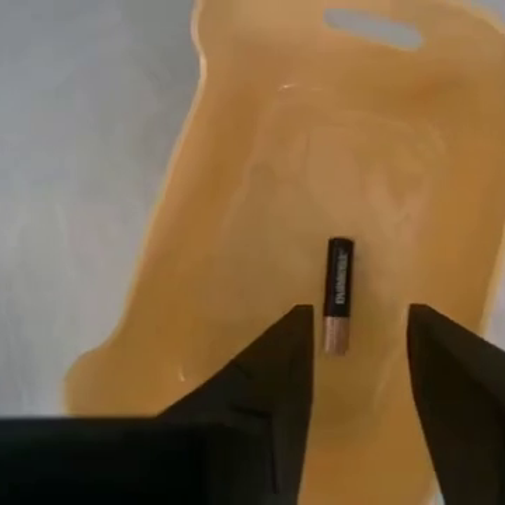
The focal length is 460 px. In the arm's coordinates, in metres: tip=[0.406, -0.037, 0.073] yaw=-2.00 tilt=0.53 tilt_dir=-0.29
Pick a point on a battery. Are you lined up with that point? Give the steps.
Battery: at (340, 257)
Where the gripper would land: (362, 330)
Error right in the picture ≈ -0.008 m
Error up in the picture ≈ 0.027 m
Picture right, in the arm's axes = (cos(yaw), sin(yaw)) = (cos(-2.00), sin(-2.00)) = (-0.416, -0.909)
Picture up, in the arm's axes = (-sin(yaw), cos(yaw)) = (0.909, -0.416)
Move = error right · picture right + error up · picture up = -0.008 · (-0.416, -0.909) + 0.027 · (0.909, -0.416) = (0.028, -0.004) m
Target = tip + move = (0.406, -0.037) + (0.028, -0.004) = (0.434, -0.041) m
Distance to move = √(0.028² + (-0.004)²) = 0.028 m
Lined up (within 0.02 m)? 0.028 ≥ 0.02, so no
